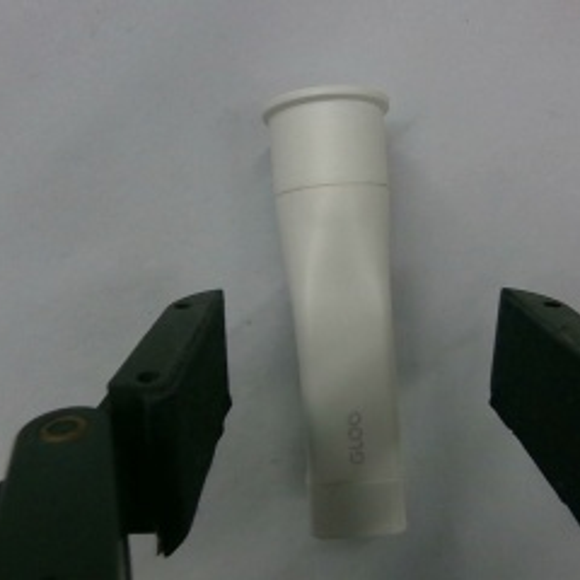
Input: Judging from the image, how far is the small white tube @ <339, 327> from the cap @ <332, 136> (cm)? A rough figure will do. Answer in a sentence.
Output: The straight-line distance between the small white tube @ <339, 327> and the cap @ <332, 136> is 4 centimetres.
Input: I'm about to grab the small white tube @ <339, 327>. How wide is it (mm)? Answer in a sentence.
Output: A grasp on the small white tube @ <339, 327> requires a jaw opening of about 21 millimetres.
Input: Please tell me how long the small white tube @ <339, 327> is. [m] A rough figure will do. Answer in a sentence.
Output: Lengthwise, the small white tube @ <339, 327> comes in at around 0.09 metres.
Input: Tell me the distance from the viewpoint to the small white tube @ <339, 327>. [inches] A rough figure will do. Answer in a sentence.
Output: In camera coordinates, the small white tube @ <339, 327> has a depth of 4 inches.
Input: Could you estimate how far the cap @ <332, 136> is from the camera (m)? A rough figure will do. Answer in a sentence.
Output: The distance from the camera to the cap @ <332, 136> is 0.11 metres.
